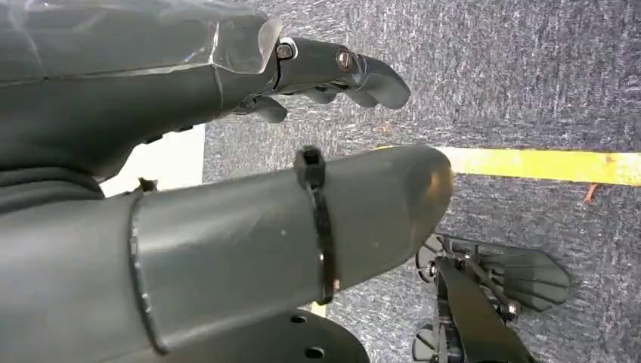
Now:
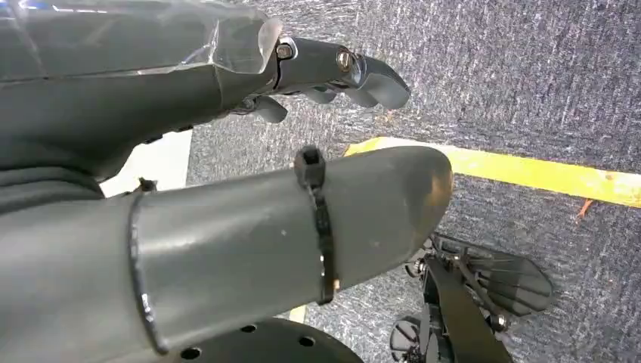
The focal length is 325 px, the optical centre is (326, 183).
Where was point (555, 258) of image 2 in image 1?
[569, 247]
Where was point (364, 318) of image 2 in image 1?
[384, 331]
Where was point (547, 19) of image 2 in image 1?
[526, 15]
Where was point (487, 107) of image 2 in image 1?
[480, 105]
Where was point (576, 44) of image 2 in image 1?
[557, 35]
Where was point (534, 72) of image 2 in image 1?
[520, 67]
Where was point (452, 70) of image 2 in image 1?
[442, 75]
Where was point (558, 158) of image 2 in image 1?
[557, 146]
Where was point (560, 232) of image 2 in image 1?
[569, 220]
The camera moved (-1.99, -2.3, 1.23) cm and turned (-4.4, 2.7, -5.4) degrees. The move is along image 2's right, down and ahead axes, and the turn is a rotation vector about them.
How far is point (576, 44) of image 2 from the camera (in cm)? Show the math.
Match in image 1: (557, 35)
Lens distortion: small
Corrected for the turn = (557, 35) rotated by (4.4, -2.7, 5.4) degrees = (556, 31)
Parallax in x = 556 - 576 = -20 px
Pixels from centre = 556 - 326 = 230 px
Depth = (focal length · move right - pixels from centre · move ahead) / parallax = (325 · (-1.99) - 230 · 1.23) / (-20) = (-646.75 - 282.9) / (-20) = -929.65 / (-20) = 46.5 cm
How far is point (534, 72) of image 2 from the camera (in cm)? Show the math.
Match in image 1: (520, 67)
Lens distortion: small
Corrected for the turn = (520, 67) rotated by (4.4, -2.7, 5.4) degrees = (516, 60)
Parallax in x = 516 - 534 = -18 px
Pixels from centre = 516 - 326 = 190 px
Depth = (focal length · move right - pixels from centre · move ahead) / parallax = (325 · (-1.99) - 190 · 1.23) / (-18) = (-646.75 - 233.7) / (-18) = -880.45 / (-18) = 48.9 cm
